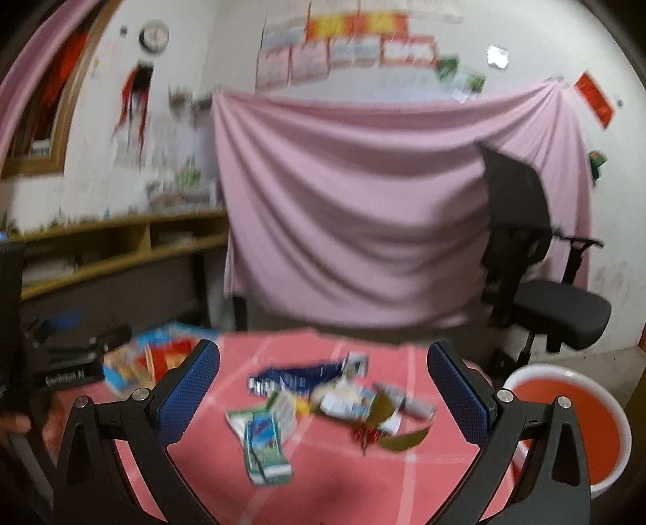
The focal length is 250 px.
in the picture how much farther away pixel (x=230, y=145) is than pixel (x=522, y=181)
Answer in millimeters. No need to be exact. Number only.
363
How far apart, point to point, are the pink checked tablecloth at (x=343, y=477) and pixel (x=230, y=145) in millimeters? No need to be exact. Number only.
1242
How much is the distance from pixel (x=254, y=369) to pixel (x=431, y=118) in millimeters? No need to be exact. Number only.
1061
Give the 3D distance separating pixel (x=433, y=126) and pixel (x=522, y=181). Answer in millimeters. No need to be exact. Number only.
426
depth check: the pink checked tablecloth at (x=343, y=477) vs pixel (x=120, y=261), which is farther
pixel (x=120, y=261)
